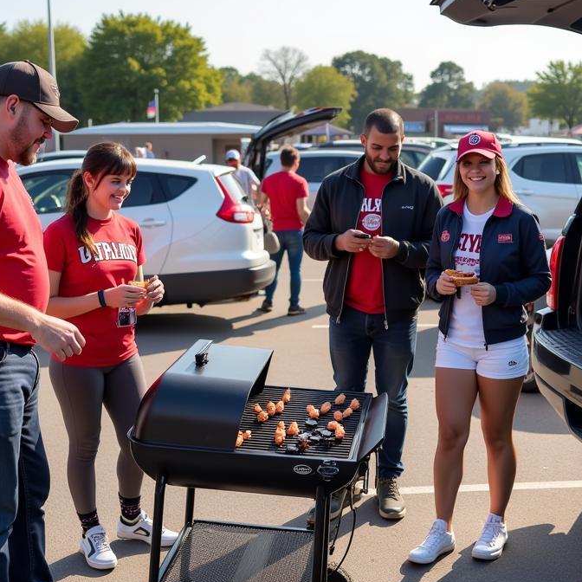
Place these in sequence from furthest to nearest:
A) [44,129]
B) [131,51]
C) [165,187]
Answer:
1. [131,51]
2. [165,187]
3. [44,129]

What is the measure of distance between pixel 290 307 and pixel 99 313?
6.42m

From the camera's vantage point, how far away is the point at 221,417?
302 centimetres

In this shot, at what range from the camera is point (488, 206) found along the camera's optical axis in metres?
4.08

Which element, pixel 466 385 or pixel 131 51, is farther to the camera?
pixel 131 51

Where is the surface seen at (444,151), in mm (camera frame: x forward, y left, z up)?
(13215, -2331, 2107)

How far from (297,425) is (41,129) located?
141cm

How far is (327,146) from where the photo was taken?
78.6 feet

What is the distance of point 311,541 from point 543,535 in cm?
128

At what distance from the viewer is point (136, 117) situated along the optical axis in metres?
79.6

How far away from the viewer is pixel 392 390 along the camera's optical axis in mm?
4609

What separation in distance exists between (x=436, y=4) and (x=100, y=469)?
10.6ft

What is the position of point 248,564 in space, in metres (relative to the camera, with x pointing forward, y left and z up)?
(3.61, 0.17, -1.11)

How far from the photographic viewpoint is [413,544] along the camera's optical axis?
426cm

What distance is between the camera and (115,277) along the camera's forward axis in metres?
4.08

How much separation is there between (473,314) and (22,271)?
1.98m

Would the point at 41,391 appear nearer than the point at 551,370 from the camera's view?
No

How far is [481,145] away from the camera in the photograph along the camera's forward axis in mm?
3935

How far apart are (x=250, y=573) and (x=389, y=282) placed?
65.2 inches

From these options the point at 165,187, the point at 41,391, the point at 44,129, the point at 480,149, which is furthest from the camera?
the point at 165,187

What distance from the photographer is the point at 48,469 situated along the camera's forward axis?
11.1ft

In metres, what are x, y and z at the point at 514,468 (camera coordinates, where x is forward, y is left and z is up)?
(4.11, -1.05, -0.84)
